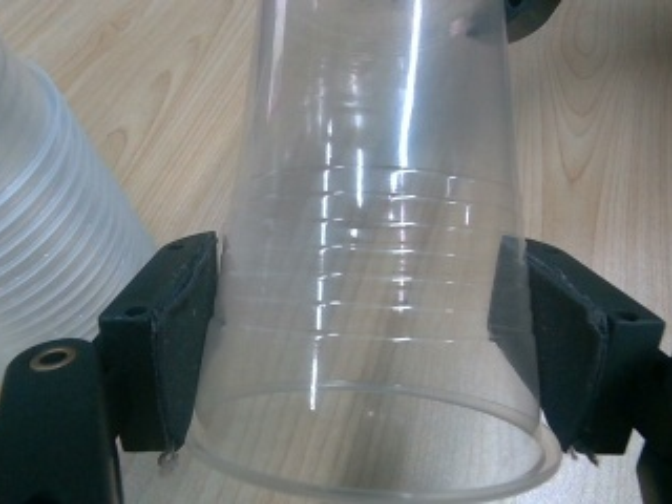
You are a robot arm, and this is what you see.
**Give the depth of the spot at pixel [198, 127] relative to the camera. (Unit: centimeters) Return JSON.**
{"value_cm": 24}

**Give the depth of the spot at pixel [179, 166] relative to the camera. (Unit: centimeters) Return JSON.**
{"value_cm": 22}

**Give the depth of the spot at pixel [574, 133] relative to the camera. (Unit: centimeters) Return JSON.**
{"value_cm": 22}

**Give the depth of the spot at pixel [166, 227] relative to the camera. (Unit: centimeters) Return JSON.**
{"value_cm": 20}

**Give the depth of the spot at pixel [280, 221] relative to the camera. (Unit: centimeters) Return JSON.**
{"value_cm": 8}

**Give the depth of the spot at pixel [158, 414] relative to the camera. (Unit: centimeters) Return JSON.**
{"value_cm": 7}

